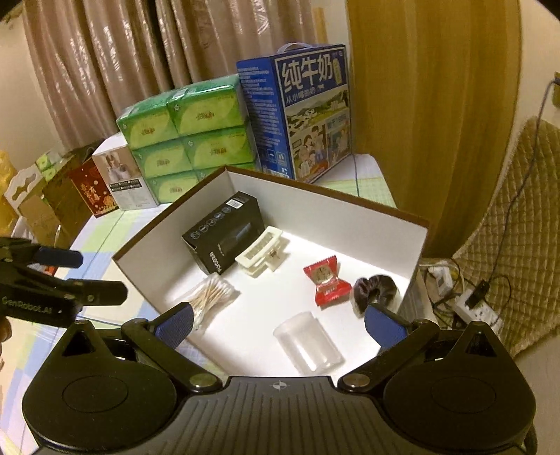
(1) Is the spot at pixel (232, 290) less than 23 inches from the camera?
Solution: Yes
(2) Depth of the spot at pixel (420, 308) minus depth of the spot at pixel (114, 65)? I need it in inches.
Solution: -27.7 inches
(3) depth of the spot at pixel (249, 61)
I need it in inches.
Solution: 14.0 inches
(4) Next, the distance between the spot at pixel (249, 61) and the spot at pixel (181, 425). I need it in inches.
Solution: 18.2 inches
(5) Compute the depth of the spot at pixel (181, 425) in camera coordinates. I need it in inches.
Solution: 1.6 inches
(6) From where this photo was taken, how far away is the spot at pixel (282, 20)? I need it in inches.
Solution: 36.9 inches
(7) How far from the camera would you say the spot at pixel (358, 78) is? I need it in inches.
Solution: 18.5 inches
